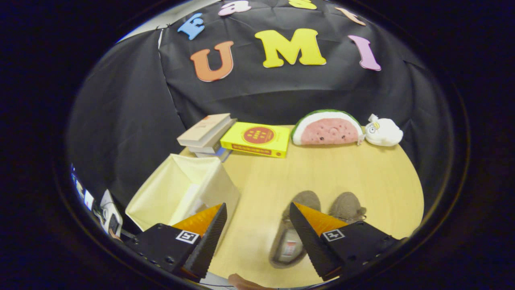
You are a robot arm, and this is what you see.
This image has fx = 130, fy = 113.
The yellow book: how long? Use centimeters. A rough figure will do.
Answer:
27 cm
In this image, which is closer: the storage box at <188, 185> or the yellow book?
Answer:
the storage box
